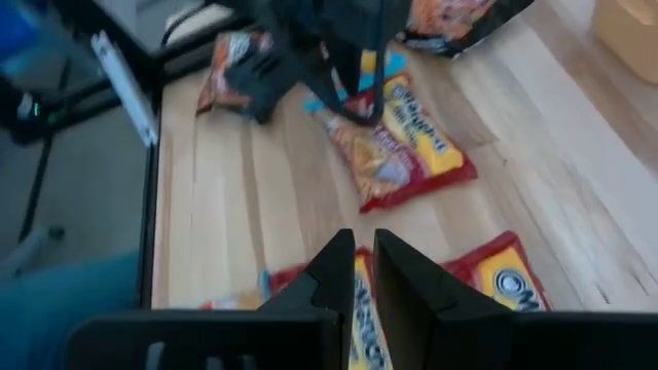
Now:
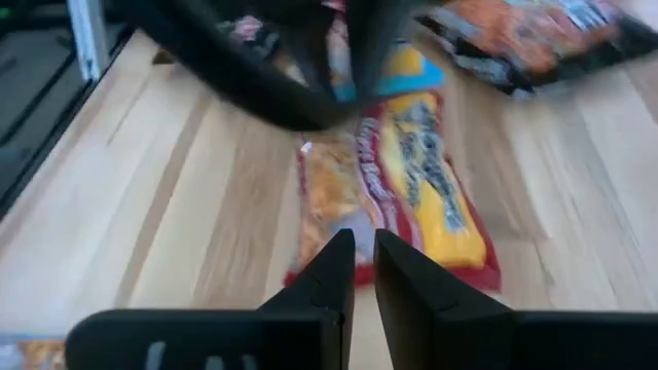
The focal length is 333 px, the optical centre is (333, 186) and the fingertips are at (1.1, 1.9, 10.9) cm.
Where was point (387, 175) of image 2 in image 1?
[394, 135]
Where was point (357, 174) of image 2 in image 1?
[376, 141]
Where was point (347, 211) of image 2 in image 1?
[380, 162]
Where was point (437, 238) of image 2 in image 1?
[433, 161]
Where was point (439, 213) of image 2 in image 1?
[431, 146]
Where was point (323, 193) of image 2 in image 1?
[362, 157]
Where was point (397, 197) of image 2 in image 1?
[405, 146]
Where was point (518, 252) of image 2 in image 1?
[482, 152]
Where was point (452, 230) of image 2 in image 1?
[441, 153]
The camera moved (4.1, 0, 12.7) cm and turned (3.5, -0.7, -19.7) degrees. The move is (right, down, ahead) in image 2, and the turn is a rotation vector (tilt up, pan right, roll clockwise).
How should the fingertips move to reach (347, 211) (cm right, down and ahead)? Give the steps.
Match in image 1: (380, 162)
Lens distortion: small
With the camera's turn undone = (380, 162) rotated by (-3.5, 0.7, 19.7) degrees = (386, 200)
Shift in x = 386 − 347 = 39 px
Pixels from centre = 386 − 333 = 53 px
Depth = (focal length × move right − pixels from centre × move ahead) / shift = (333 × 4.1 − 53 × 12.7) / 39 = (1365.3 − 673.1) / 39 = 692.2 / 39 = 17.7 cm
Right of the camera = (x − centre x) × depth / focal length = (347 − 333) × 17.7 / 333 = 0.7 cm
Down from the camera = (y − centre y) × depth / focal length = (211 − 186) × 17.7 / 333 = 1.3 cm
Offset = (right, down, depth) − fingertips = (0.7, 1.3, 17.7) − (1.1, 1.9, 10.9) = (-0.4, -0.6, 6.8) cm
Between the fingers? no
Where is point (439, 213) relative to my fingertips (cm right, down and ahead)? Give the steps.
Match in image 1: (431, 146)
Lens distortion: small
With the camera's turn undone = (431, 146) rotated by (-3.5, 0.7, 19.7) degrees = (439, 202)
Shift in y = 202 − 213 = -11 px
Pixels from centre = 202 − 186 = 16 px
Depth = (focal length × move down − pixels from centre × move ahead) / shift = (333 × 0 − 16 × 12.7) / (-11) = (0 − 203.2) / (-11) = -203.2 / (-11) = 18.5 cm
Right of the camera = (x − centre x) × depth / focal length = (439 − 333) × 18.5 / 333 = 5.9 cm
Down from the camera = (y − centre y) × depth / focal length = (213 − 186) × 18.5 / 333 = 1.5 cm
Offset = (right, down, depth) − fingertips = (5.9, 1.5, 18.5) − (1.1, 1.9, 10.9) = (4.8, -0.4, 7.6) cm
Between the fingers? no
